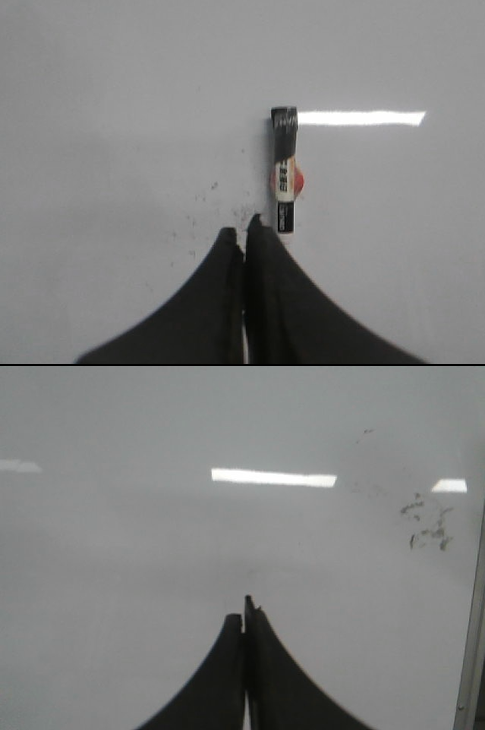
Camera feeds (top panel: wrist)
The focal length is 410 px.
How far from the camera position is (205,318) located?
0.227 feet

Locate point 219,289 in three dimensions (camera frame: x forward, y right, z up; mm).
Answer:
(80, -4, -20)

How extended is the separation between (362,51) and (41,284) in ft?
1.162

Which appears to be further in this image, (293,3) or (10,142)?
(10,142)

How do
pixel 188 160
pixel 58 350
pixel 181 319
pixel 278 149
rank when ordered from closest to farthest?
pixel 181 319
pixel 278 149
pixel 188 160
pixel 58 350

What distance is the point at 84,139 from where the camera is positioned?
1.210 feet

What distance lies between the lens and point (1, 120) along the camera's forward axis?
368 mm

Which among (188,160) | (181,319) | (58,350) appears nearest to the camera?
(181,319)

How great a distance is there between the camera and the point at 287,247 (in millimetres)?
377

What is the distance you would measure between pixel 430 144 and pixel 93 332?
0.348 m

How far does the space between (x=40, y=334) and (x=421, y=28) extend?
436 mm

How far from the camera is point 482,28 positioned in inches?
13.50

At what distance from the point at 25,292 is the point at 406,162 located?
1.190 ft

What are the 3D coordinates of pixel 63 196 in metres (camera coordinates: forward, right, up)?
(0.377, -0.160, -0.012)

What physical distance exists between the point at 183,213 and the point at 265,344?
0.308 metres

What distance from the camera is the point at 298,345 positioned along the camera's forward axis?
6.0 cm

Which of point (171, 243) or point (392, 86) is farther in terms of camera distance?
point (171, 243)

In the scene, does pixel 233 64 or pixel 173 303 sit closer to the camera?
pixel 173 303

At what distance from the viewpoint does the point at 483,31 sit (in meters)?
0.343

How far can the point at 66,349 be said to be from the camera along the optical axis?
0.399 meters

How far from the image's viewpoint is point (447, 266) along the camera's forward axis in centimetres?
37.4

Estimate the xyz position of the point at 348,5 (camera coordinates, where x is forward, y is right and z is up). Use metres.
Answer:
(0.345, 0.089, 0.149)

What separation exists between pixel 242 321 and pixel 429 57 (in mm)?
325
